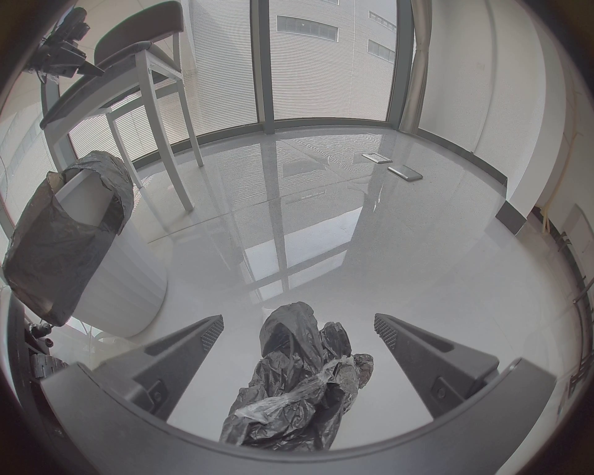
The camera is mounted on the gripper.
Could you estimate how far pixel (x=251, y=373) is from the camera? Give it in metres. 0.19 metres
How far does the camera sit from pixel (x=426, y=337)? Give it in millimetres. 52 millimetres
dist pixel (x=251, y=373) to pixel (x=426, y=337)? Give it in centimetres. 24 centimetres
